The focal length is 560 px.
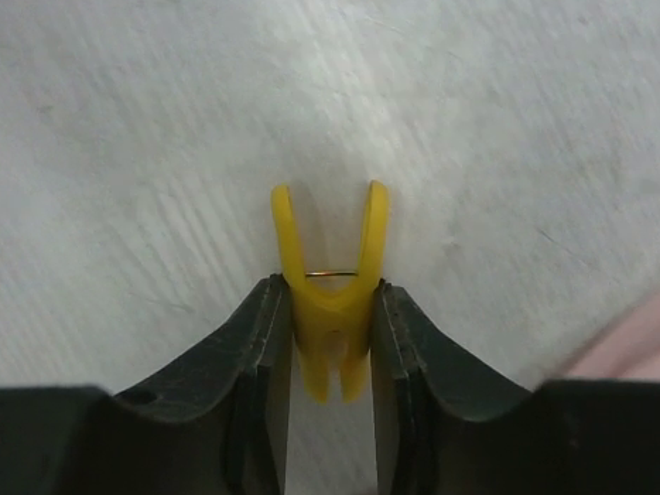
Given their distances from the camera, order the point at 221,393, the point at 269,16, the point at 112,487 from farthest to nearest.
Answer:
the point at 269,16
the point at 221,393
the point at 112,487

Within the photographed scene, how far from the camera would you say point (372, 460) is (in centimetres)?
16.5

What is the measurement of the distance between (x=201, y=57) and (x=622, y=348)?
14.3 centimetres

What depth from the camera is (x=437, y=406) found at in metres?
0.065

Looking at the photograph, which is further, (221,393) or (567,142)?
(567,142)

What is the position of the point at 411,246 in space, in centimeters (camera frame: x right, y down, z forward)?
(2.3, 0.0, 15.6)

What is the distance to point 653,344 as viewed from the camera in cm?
15.4

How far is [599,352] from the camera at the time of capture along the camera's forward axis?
0.159 m

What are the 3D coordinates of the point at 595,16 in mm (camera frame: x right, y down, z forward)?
(73, -63, 148)

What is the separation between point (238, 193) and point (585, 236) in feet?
0.324

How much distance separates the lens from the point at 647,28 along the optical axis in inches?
5.85

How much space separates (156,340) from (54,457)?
5.06 inches

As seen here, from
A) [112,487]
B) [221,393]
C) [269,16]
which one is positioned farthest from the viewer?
[269,16]

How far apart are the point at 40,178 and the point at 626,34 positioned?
0.166 m

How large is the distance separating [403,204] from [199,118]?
6.0 cm

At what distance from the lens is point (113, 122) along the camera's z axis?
0.149 m

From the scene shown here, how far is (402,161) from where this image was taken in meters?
0.153

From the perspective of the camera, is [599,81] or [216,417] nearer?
[216,417]

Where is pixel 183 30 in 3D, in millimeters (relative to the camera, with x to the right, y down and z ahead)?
(-39, -58, 146)

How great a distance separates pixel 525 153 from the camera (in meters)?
0.153

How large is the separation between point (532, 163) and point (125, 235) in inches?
4.51

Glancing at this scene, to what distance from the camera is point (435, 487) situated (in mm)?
57

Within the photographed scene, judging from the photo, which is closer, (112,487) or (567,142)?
(112,487)
